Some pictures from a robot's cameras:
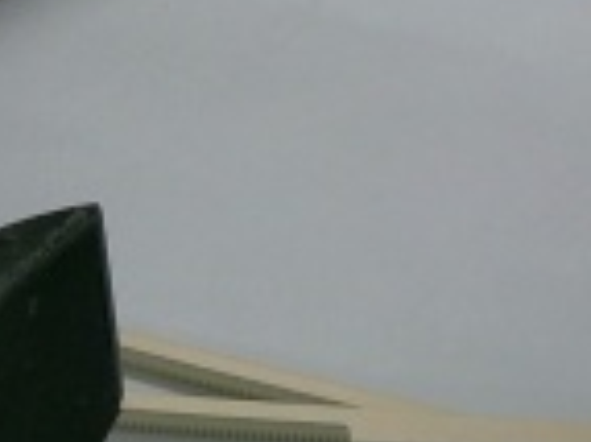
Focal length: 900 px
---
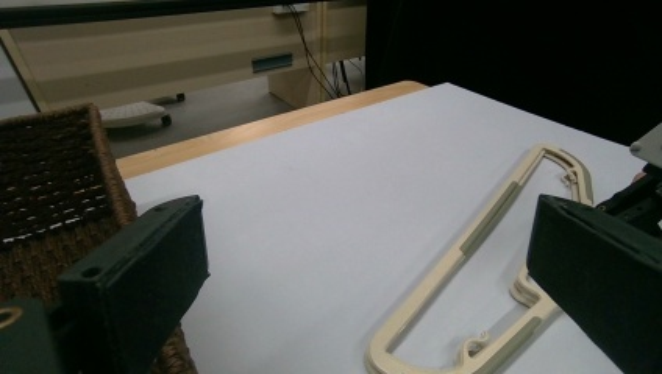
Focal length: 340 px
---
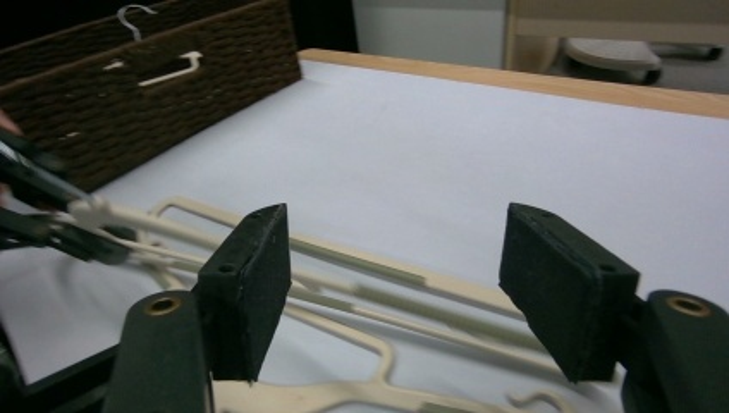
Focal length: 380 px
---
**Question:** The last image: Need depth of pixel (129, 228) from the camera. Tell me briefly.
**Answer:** About 23.9 cm from the camera.

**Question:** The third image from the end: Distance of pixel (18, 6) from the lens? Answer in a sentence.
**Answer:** Pixel (18, 6) sits about 52.6 cm away.

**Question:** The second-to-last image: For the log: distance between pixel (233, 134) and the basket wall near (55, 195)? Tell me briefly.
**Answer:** About 26.7 cm, straight-line.

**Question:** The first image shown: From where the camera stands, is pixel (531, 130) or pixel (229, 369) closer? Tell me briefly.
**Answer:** Pixel (229, 369), by the look of it.

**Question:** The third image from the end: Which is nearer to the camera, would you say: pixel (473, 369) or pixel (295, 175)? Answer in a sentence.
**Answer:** Pixel (473, 369) is closest.

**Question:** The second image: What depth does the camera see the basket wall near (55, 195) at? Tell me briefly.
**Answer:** Looks like 31.8 cm.

